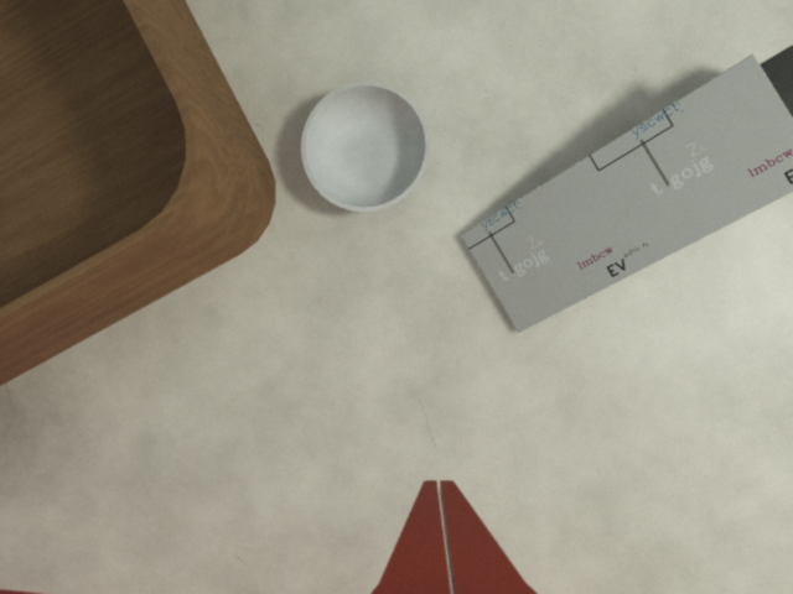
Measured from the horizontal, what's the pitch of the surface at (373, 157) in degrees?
0
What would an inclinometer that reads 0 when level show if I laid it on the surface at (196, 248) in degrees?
90
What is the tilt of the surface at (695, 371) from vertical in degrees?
90
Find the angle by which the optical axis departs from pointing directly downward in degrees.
5
